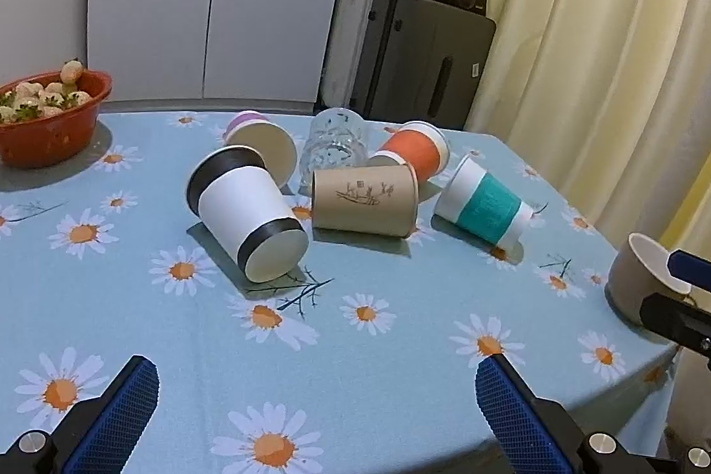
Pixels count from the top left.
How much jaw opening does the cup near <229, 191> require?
6.0 centimetres
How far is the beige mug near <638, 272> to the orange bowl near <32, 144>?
63.9 centimetres
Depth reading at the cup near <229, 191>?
28.6 centimetres
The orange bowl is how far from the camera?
32.8 centimetres
